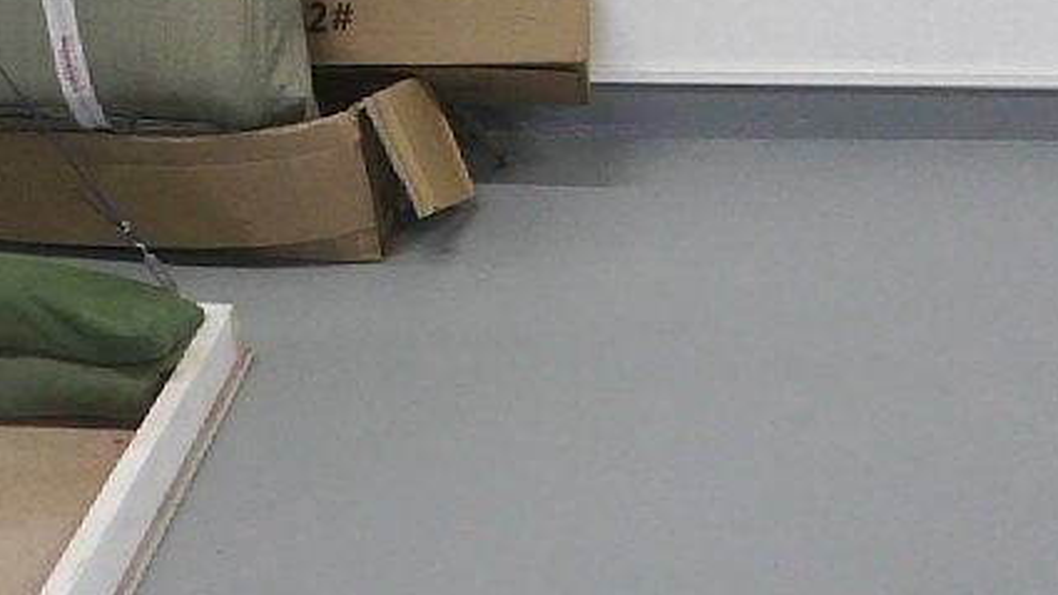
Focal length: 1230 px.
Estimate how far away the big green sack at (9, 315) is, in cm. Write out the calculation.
Real size ≈ 13.1 cm
Edge pixels: (7, 350), (14, 255)
Apparent size = √((14 - 7)² + (350 - 255)²) = 95 px
Depth = focal length × real size / apparent size = 1230 × 13.1 / 95 = 169.6 cm
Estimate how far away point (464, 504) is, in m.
1.574
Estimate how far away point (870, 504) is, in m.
1.554
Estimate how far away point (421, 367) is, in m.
1.832
